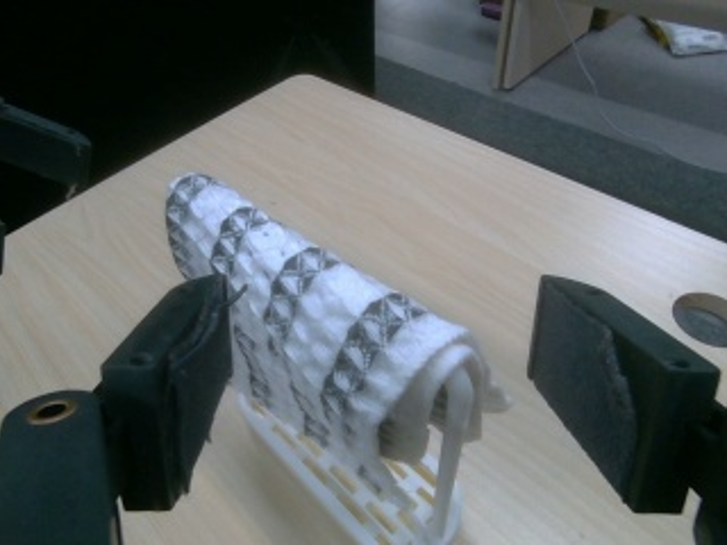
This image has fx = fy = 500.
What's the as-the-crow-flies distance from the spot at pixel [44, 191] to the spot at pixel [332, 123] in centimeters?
89.5 centimeters

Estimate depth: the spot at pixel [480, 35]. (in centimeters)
199.7 centimeters

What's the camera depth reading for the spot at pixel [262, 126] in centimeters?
58.5 centimeters

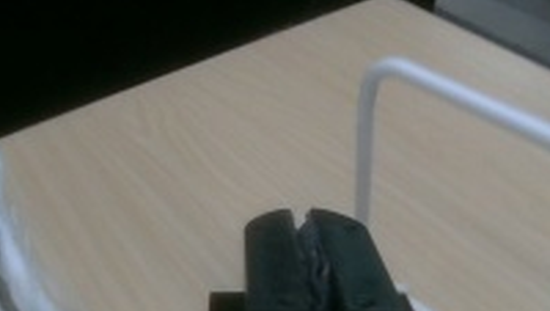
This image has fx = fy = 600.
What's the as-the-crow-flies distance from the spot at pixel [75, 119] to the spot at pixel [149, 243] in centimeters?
18.4 centimeters

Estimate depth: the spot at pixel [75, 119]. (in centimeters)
55.3 centimeters

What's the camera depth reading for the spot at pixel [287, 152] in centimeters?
50.6 centimeters

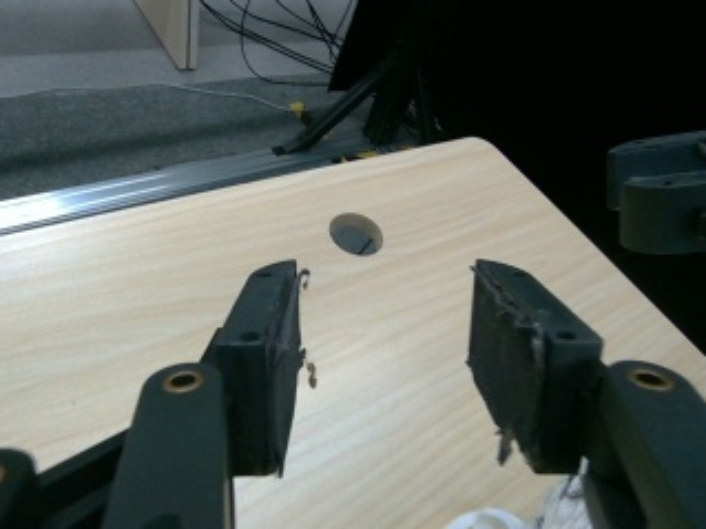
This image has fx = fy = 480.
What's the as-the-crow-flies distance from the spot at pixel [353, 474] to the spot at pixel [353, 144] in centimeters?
131.9 centimeters

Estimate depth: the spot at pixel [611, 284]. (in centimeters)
47.5 centimeters

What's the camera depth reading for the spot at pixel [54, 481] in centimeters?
5.8 centimeters

